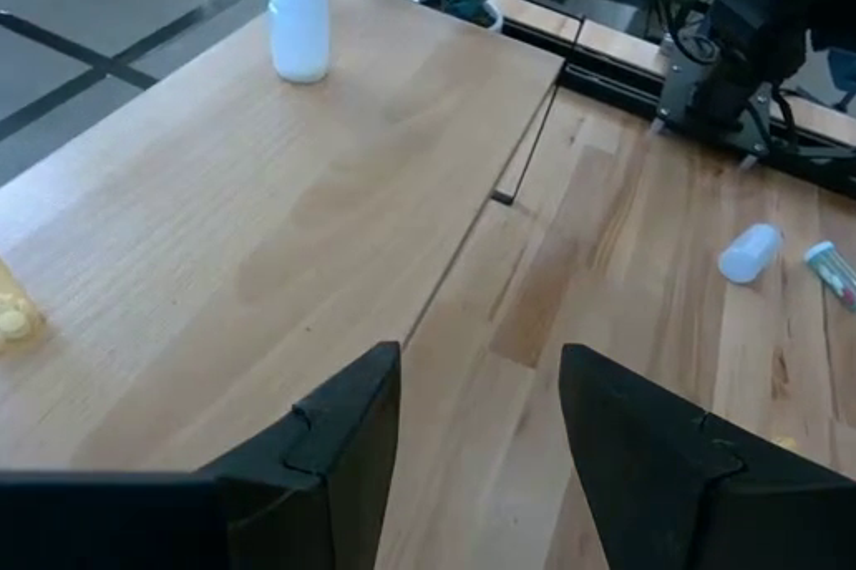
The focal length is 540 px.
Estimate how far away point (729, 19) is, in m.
0.53
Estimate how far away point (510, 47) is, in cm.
38.2
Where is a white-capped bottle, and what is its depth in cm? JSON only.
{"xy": [299, 14], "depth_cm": 27.6}
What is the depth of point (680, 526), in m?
0.07
